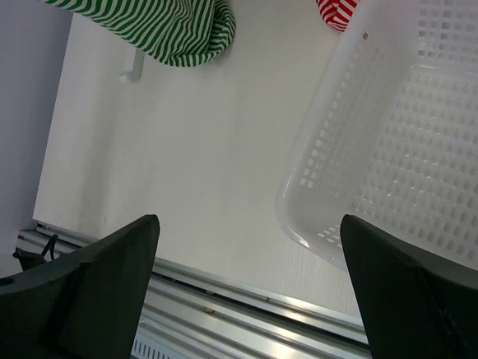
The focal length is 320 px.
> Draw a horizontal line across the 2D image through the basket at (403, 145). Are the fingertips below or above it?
below
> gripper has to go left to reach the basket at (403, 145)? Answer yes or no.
no
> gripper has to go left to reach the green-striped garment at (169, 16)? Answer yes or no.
yes
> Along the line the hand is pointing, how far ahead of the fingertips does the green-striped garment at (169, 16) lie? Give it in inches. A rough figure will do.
14in
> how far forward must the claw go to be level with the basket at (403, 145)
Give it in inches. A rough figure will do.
7in
